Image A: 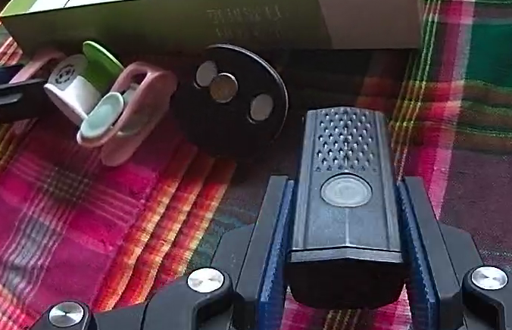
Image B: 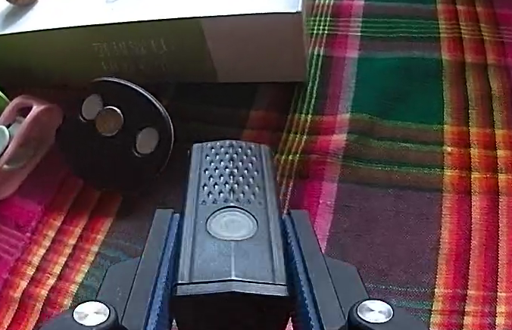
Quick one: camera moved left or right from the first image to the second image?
Right
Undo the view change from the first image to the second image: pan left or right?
Left
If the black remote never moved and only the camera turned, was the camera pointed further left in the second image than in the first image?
No
